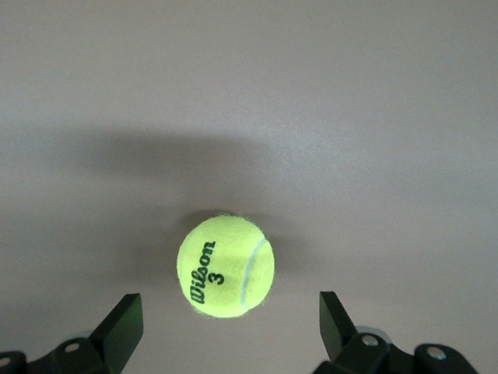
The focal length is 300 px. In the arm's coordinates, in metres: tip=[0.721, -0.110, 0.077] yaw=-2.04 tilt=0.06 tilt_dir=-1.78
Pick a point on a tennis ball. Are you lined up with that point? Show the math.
Tennis ball: pixel (226, 261)
Where the gripper would land: (231, 280)
Offset right in the image ≈ -0.002 m
Offset up in the image ≈ 0.011 m
Image right, in the arm's axes = (cos(yaw), sin(yaw)) = (cos(-2.04), sin(-2.04)) = (-0.452, -0.892)
Image up, in the arm's axes = (-sin(yaw), cos(yaw)) = (0.892, -0.452)
Move = offset right × image right + offset up × image up = -0.002 × (-0.452, -0.892) + 0.011 × (0.892, -0.452) = (0.011, -0.003) m
Goal = tip + move = (0.721, -0.110) + (0.011, -0.003) = (0.732, -0.113) m
Distance to move = √(0.011² + (-0.003)²) = 0.011 m
Lined up (within 0.02 m)? 0.011 < 0.02, so yes
